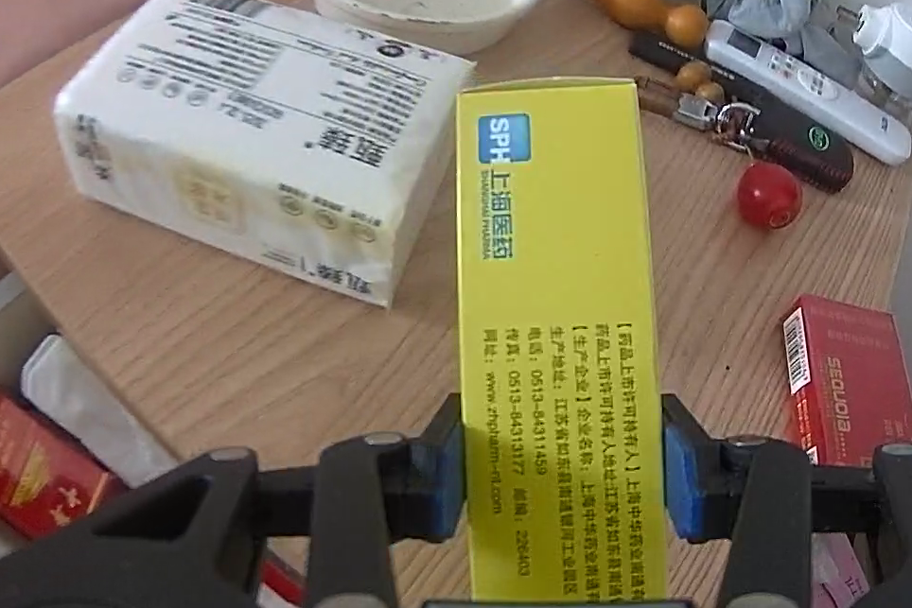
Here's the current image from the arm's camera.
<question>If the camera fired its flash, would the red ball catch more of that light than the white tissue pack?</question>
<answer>No</answer>
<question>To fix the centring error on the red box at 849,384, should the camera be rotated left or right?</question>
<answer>Right</answer>
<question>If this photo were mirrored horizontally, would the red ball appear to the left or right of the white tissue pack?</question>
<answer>Left</answer>
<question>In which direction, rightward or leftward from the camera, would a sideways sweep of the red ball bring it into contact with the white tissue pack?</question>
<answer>Leftward</answer>
